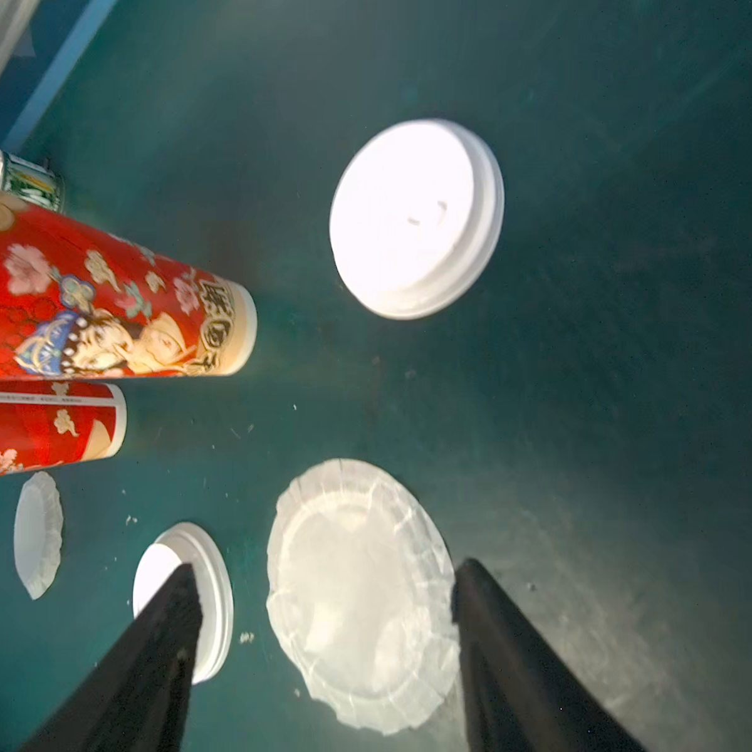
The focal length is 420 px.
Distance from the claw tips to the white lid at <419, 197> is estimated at 0.167 m.
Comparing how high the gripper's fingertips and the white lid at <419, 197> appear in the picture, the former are lower.
